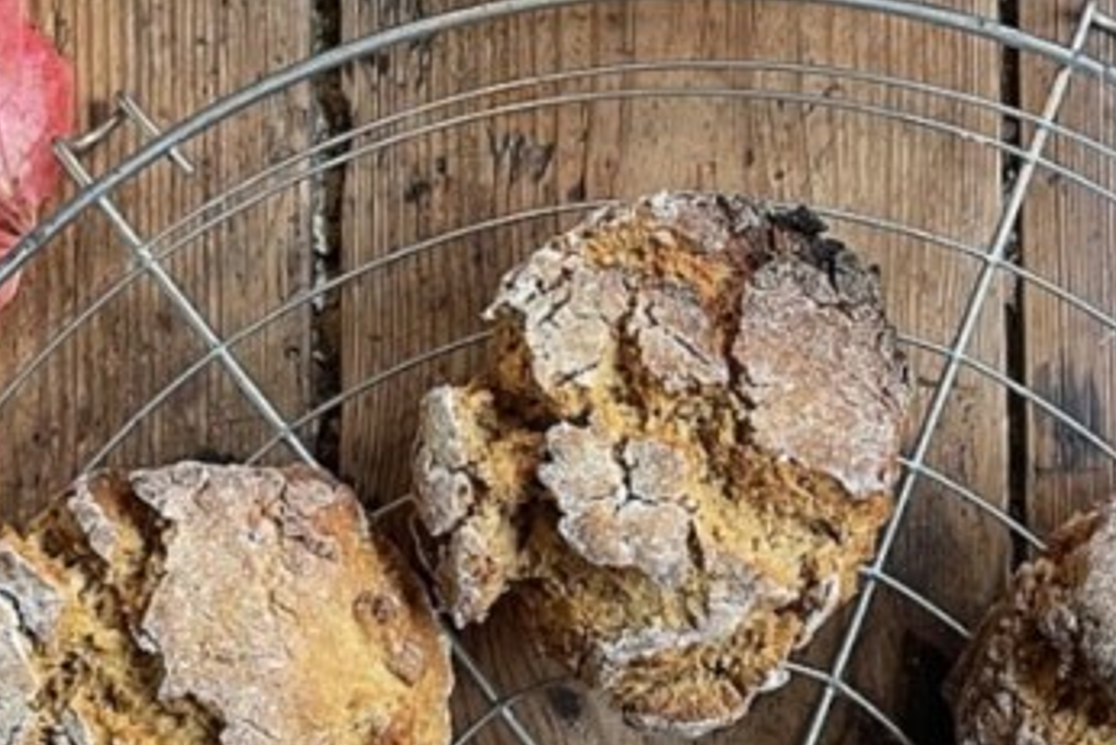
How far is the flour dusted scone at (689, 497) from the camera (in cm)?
47.5
